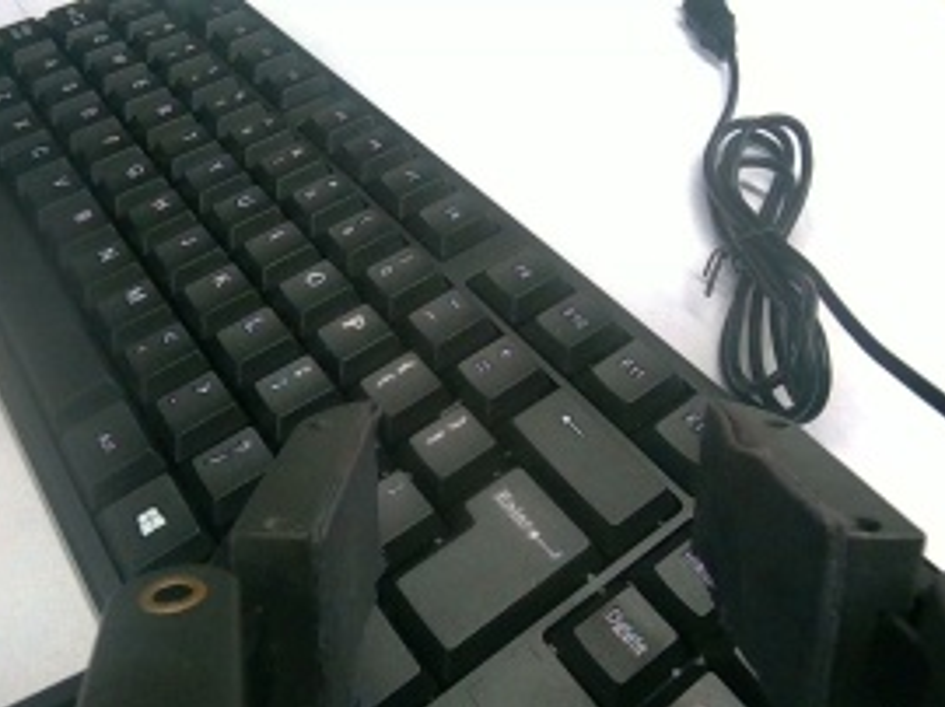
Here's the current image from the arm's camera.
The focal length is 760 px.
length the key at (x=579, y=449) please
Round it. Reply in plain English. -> The real-world length of the key at (x=579, y=449) comes to approximately 3 centimeters.
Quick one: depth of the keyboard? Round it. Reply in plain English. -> From the lens, the keyboard is about 19 centimeters away.
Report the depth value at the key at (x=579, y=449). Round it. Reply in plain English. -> The image puts the key at (x=579, y=449) at a depth of 15 centimeters.
